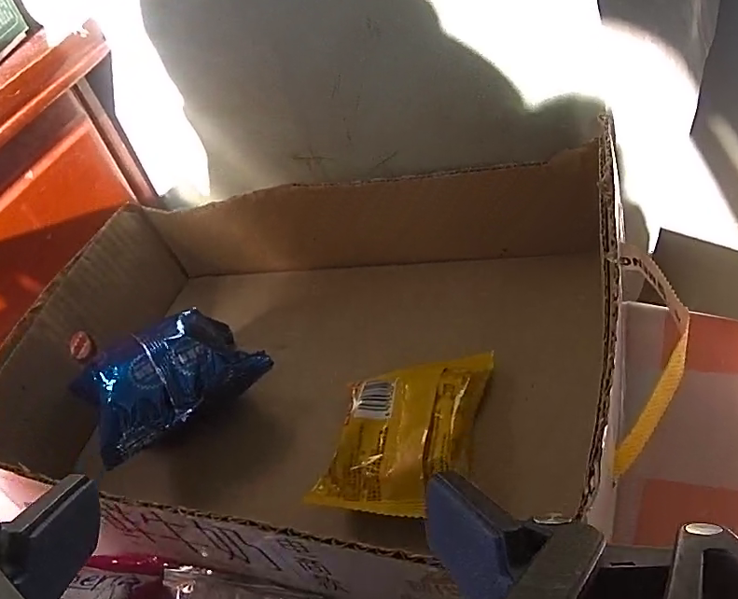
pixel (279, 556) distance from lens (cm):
23.0
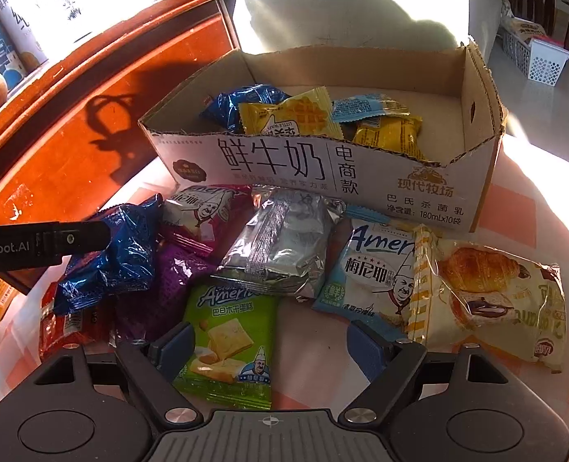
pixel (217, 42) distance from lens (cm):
36.7
